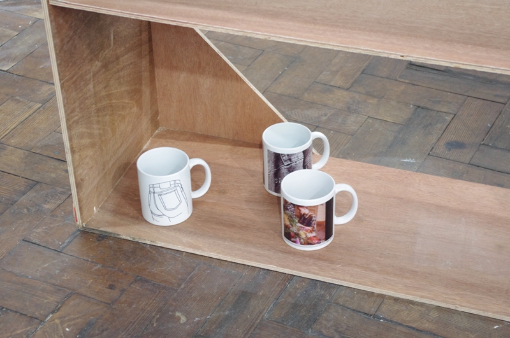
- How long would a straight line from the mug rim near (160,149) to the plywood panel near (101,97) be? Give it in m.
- The real-world distance between the mug rim near (160,149) and the plywood panel near (101,97) is approximately 0.13 metres.
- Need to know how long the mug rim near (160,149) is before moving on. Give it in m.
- Judging from the image, the mug rim near (160,149) is about 0.08 metres long.
